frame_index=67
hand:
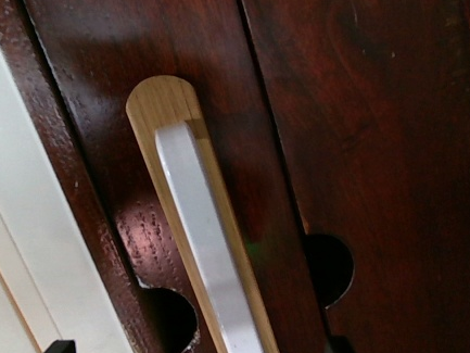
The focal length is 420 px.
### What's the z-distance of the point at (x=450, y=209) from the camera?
0.212 m

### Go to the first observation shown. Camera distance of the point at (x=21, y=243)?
0.183 m

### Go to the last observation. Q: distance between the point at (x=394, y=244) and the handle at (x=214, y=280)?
0.100 m

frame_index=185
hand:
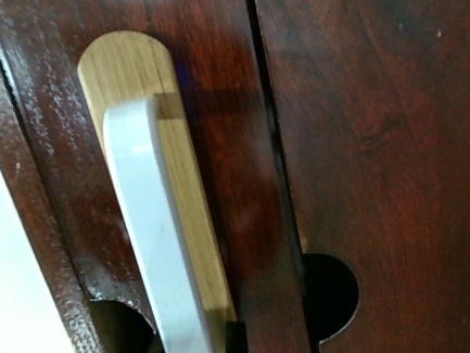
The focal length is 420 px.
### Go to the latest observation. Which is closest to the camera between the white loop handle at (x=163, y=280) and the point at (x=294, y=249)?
the white loop handle at (x=163, y=280)

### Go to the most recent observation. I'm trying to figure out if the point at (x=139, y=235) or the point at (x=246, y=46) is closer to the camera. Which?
the point at (x=139, y=235)

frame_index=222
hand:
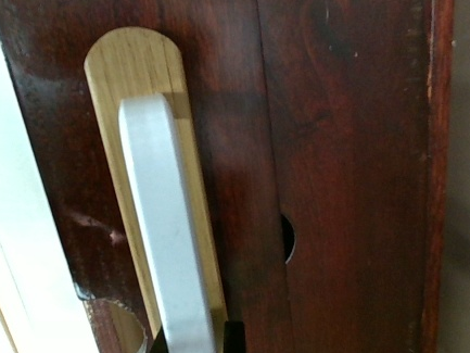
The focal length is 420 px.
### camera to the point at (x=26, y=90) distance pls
0.182 m

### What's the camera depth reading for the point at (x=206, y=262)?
0.155 m

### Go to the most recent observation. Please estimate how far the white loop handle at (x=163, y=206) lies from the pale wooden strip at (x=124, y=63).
0.052 m

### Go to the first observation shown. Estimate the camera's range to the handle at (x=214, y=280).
0.166 m

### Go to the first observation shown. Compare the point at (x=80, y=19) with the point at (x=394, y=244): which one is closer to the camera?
the point at (x=80, y=19)

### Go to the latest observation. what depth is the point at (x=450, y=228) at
0.245 m

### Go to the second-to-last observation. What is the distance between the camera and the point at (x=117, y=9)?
0.133 m

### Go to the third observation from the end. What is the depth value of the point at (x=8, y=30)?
0.163 m

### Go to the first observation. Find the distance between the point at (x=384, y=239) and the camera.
0.210 m

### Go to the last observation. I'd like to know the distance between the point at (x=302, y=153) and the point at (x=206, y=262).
0.087 m

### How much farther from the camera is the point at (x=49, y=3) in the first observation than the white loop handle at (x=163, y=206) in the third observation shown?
0.046 m

